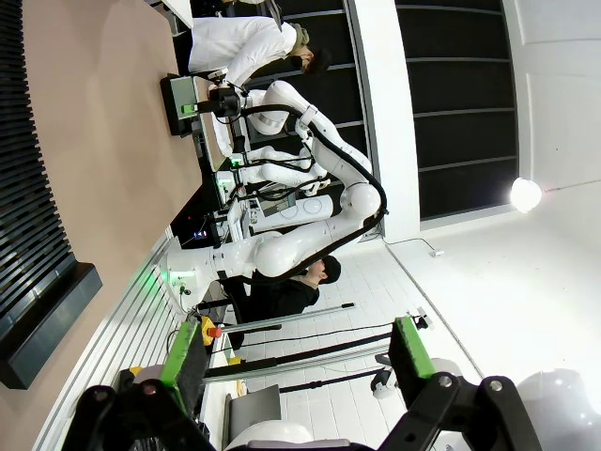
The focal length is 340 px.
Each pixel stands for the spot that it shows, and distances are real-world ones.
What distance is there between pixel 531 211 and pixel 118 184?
631.1cm

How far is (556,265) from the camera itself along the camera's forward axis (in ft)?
11.789

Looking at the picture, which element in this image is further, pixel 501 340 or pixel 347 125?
pixel 347 125

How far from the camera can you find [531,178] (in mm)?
4958

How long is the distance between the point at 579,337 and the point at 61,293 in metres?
3.928

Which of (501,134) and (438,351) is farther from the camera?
(501,134)

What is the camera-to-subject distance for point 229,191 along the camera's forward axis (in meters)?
2.206

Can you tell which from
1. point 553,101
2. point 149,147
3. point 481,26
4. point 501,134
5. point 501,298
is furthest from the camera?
point 501,134

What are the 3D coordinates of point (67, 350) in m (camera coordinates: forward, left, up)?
(0.299, 0.258, -0.133)

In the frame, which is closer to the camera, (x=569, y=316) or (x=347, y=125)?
(x=569, y=316)

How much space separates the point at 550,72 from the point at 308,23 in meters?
3.646

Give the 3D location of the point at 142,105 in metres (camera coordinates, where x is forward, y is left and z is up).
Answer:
(0.664, 0.349, 0.276)

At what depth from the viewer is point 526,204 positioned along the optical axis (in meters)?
2.689

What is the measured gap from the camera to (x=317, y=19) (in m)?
4.147

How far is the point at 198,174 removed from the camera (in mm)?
1096

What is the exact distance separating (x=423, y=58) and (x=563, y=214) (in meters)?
3.232

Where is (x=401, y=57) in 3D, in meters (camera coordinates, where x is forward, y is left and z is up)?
(4.147, -1.400, 2.386)

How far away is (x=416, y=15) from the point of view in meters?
4.081

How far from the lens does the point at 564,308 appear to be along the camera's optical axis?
290.7 centimetres

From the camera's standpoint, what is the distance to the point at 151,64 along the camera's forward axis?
0.738m

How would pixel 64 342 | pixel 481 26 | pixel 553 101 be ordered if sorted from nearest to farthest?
pixel 64 342 < pixel 553 101 < pixel 481 26

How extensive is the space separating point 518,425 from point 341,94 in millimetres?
5025

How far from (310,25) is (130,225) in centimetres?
465.4
